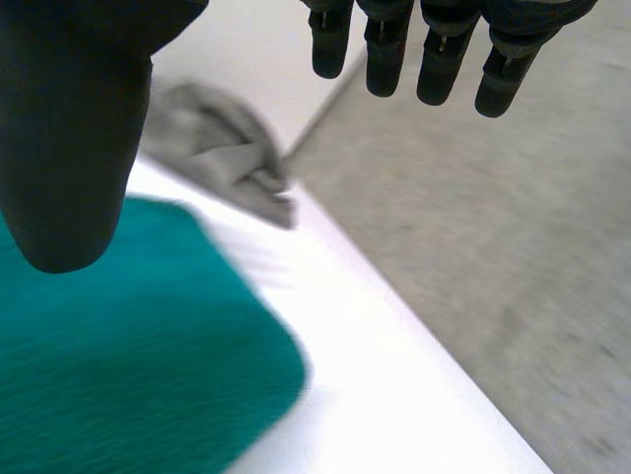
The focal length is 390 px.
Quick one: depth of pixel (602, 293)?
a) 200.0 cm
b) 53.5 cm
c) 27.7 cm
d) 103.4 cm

b

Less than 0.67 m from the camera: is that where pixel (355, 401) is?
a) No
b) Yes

b

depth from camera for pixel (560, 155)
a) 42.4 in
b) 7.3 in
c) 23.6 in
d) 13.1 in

c

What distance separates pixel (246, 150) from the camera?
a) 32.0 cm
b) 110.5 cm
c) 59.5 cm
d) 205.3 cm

c

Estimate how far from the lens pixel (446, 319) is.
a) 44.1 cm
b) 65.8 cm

b

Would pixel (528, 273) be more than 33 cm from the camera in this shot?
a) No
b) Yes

b

